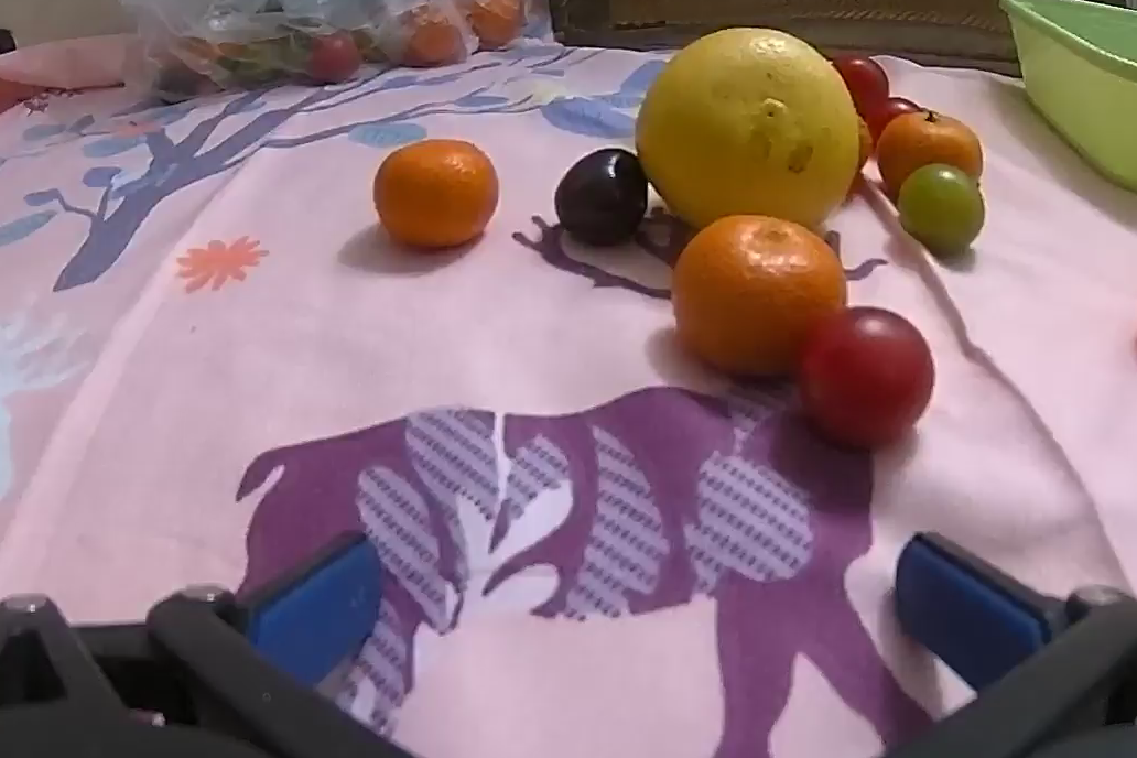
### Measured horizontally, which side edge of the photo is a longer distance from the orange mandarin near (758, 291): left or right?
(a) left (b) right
a

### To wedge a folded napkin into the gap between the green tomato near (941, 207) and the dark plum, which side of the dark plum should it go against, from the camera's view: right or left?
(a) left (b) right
b

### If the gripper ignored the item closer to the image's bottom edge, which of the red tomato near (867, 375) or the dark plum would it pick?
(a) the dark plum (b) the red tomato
a

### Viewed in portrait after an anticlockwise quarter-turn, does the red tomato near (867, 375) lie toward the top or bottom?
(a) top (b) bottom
a

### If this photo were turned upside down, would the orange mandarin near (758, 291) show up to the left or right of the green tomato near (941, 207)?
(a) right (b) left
a

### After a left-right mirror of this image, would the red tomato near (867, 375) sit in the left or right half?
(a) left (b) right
a

